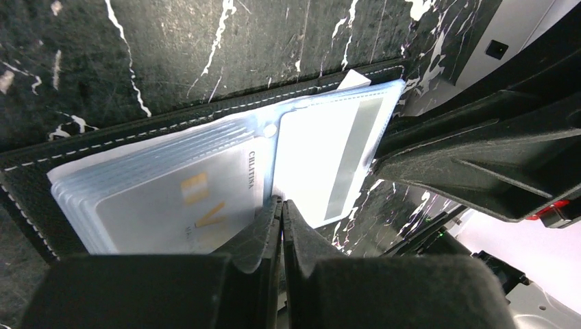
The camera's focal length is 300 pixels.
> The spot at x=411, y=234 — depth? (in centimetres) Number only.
43.7
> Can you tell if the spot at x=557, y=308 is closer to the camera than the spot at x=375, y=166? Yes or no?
no
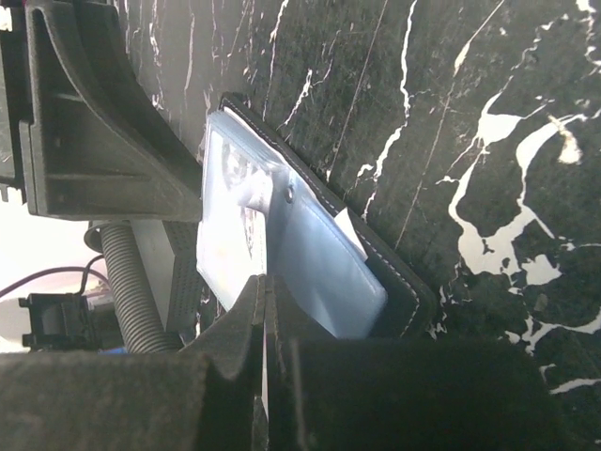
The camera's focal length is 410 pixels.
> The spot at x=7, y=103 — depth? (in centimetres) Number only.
17.4
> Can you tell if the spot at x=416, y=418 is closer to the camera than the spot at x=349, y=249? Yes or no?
yes
